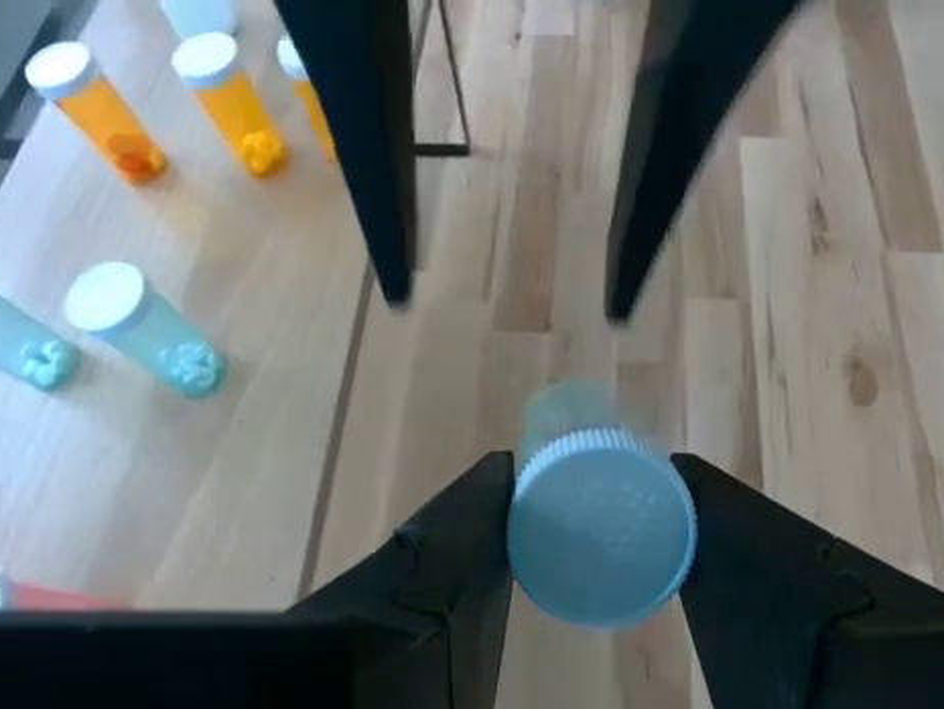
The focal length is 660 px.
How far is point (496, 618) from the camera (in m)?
0.084
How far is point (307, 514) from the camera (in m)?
0.243
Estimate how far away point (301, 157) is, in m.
0.319
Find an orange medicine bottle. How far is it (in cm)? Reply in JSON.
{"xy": [206, 57], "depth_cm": 26.4}
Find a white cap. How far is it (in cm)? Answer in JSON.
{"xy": [603, 510], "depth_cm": 8.7}
